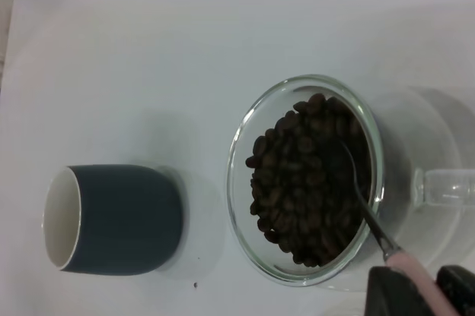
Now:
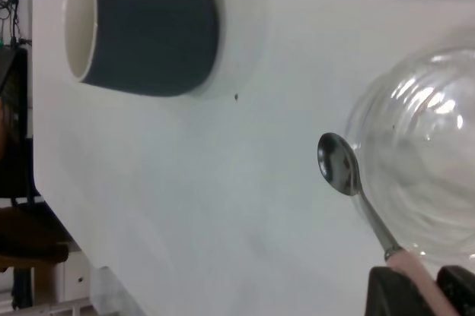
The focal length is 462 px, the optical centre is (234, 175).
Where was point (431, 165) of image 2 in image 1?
out of view
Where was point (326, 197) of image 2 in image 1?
out of view
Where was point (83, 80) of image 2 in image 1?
[63, 269]
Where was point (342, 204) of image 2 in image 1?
out of view
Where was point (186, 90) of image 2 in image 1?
[153, 266]
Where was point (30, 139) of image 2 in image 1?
out of view
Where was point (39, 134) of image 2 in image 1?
out of view
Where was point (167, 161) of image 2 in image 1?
out of view
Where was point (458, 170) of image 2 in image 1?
out of view
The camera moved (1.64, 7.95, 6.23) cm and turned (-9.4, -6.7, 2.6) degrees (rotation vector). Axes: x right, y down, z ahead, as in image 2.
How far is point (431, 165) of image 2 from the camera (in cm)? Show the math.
Match in image 1: out of view, so can't triangulate
Depth by eye ≈ 19.8 cm
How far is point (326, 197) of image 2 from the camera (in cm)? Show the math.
Match in image 1: out of view, so can't triangulate
Depth by eye ≈ 25.0 cm
